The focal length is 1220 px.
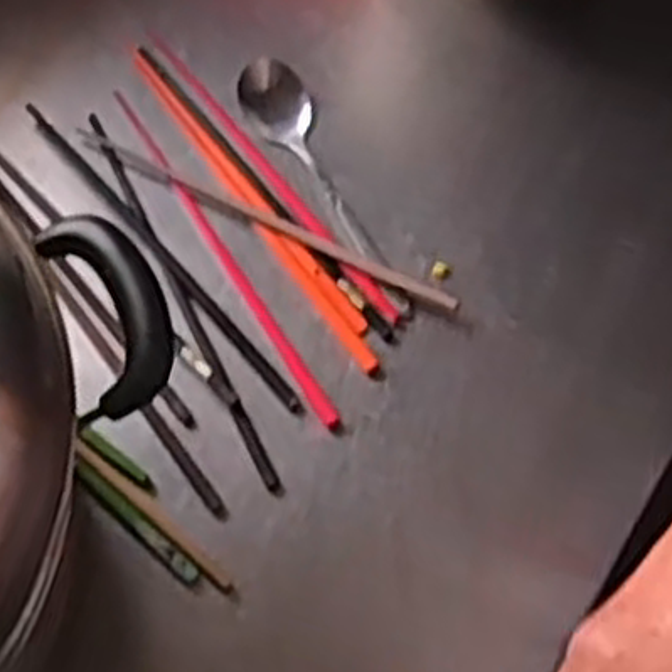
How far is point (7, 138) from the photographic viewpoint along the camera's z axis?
69.7 cm

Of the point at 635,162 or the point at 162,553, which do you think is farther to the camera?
the point at 635,162

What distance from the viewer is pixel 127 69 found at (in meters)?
0.722

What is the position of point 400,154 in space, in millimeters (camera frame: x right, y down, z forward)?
(38, -108, 716)

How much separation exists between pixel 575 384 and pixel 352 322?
4.85 inches

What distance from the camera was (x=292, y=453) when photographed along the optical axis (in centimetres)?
64.4

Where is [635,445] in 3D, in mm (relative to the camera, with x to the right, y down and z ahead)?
(158, 57, 666)

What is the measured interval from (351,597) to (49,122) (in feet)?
1.048

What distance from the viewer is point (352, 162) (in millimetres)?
713

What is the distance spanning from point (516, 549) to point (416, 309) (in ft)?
0.450

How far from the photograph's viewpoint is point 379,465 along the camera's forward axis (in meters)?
0.644

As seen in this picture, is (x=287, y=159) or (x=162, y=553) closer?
(x=162, y=553)

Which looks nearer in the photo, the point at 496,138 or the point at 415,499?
the point at 415,499

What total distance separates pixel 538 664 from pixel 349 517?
0.113 meters

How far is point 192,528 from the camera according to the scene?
62.5 cm

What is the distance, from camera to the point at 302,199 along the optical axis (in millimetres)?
696

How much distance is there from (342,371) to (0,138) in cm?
24.4

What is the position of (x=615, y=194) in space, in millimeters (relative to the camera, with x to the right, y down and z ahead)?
(161, -82, 710)

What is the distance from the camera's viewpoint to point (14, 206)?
2.264 feet

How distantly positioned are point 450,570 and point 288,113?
0.884 feet

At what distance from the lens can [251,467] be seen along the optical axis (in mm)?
639
